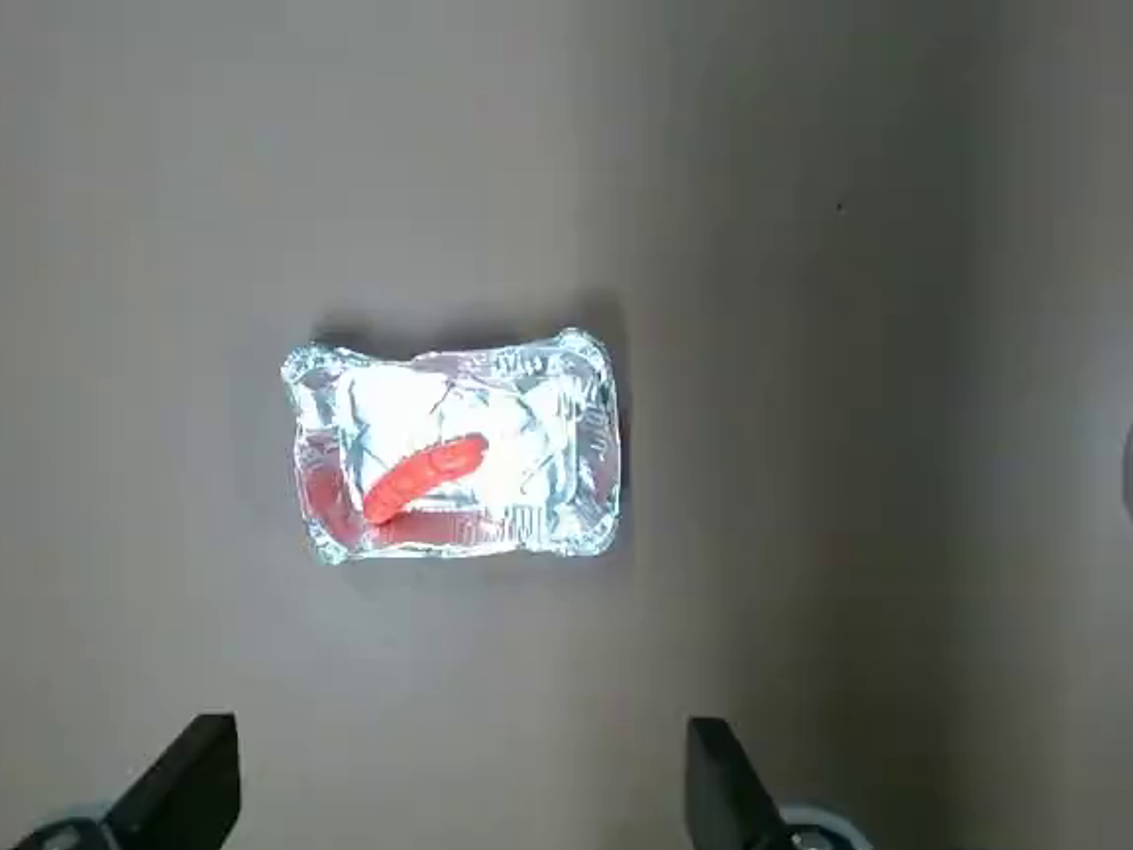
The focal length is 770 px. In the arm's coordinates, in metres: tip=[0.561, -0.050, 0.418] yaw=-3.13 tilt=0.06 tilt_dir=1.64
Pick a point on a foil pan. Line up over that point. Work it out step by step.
Foil pan: at (537, 446)
Spot straight below the gripper: (504, 449)
Gap right in the image ≈ 0.024 m
Gap up in the image ≈ 0.002 m
Image right, in the arm's axes = (cos(yaw), sin(yaw)) = (cos(-3.13), sin(-3.13)) = (-1.000, -0.012)
Image up, in the arm's axes = (-sin(yaw), cos(yaw)) = (0.012, -1.000)
Move = gap right × image right + gap up × image up = 0.024 × (-1.000, -0.012) + 0.002 × (0.012, -1.000) = (-0.024, -0.002) m
Target = tip + move = (0.561, -0.050) + (-0.024, -0.002) = (0.537, -0.052) m
Distance to move = √((-0.024)² + (-0.002)²) = 0.024 m
Already lined up (within 0.02 m)? 0.024 ≥ 0.02, so no
